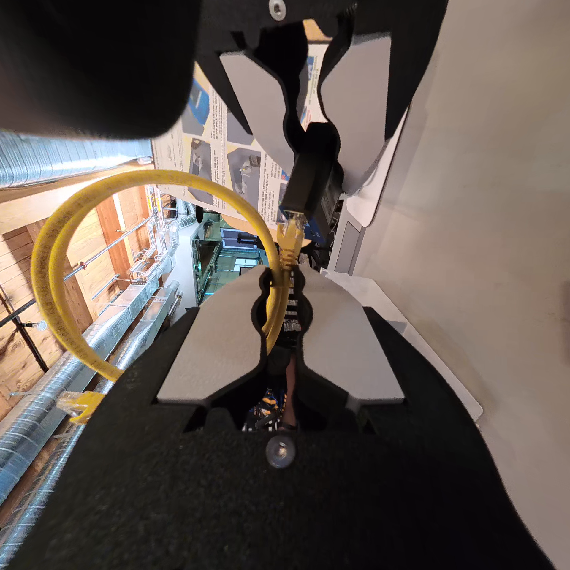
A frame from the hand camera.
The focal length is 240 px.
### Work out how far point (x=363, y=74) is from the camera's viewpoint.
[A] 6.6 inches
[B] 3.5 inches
B

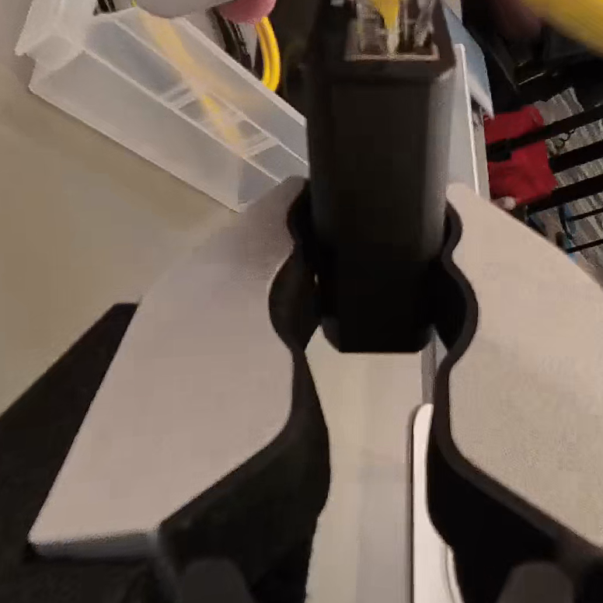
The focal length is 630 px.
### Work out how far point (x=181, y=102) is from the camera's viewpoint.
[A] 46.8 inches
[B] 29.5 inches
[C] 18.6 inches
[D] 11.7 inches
D

